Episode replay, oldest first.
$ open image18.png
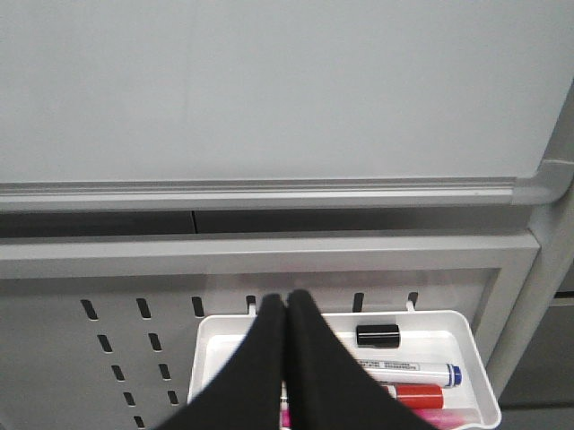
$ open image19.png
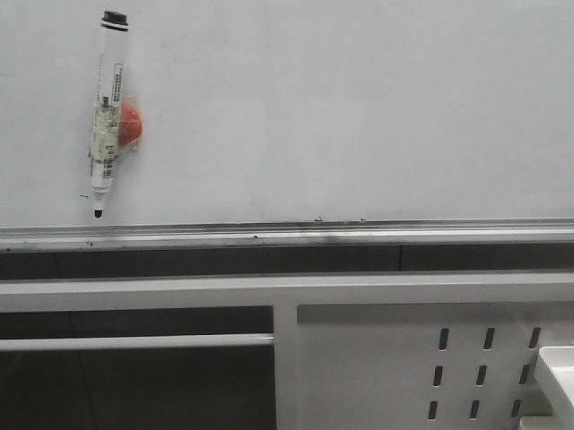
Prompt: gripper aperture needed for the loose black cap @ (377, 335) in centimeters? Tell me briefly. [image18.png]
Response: The loose black cap @ (377, 335): about 1.7 centimeters.

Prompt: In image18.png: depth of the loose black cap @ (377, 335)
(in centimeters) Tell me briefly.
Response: It's about 32.5 centimeters away.

